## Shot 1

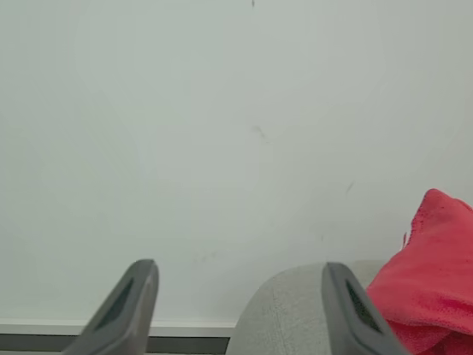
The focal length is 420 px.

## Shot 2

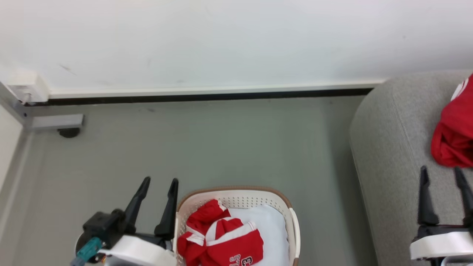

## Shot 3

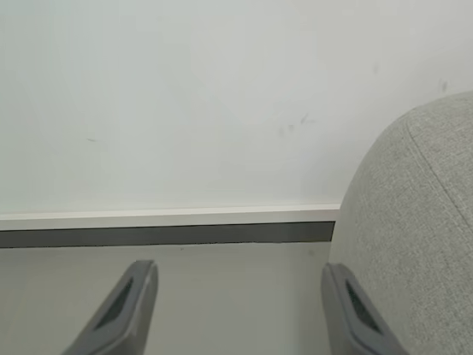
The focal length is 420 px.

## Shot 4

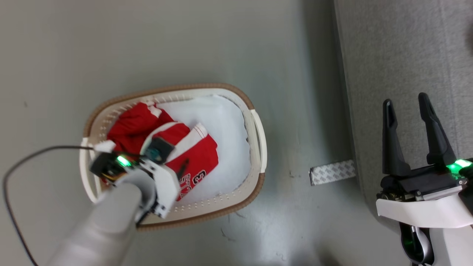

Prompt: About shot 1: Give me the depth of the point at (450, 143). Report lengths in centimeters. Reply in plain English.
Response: The point at (450, 143) sits 65.0 centimeters from the camera.

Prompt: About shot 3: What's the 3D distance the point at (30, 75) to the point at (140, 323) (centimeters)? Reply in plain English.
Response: The segment joining the point at (30, 75) and the point at (140, 323) has a length of 56.8 centimeters.

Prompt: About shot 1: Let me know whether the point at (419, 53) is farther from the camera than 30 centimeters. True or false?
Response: True

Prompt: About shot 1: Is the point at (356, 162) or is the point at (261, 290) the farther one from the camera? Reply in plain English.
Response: Of the point at (356, 162) and the point at (261, 290), the camera is farther from the point at (356, 162).

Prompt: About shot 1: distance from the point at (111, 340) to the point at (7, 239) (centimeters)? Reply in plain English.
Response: The real-world distance between the point at (111, 340) and the point at (7, 239) is approximately 67.5 centimeters.

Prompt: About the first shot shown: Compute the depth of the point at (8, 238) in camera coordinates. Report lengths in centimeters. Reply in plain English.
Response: The image puts the point at (8, 238) at a depth of 65.8 centimeters.

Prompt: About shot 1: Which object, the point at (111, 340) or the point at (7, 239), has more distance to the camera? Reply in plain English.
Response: As for the point at (111, 340) and the point at (7, 239), the farther away is the point at (7, 239).

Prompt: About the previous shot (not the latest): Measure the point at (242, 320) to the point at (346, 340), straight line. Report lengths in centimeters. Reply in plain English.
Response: From the point at (242, 320) to the point at (346, 340) it is 50.8 centimeters.

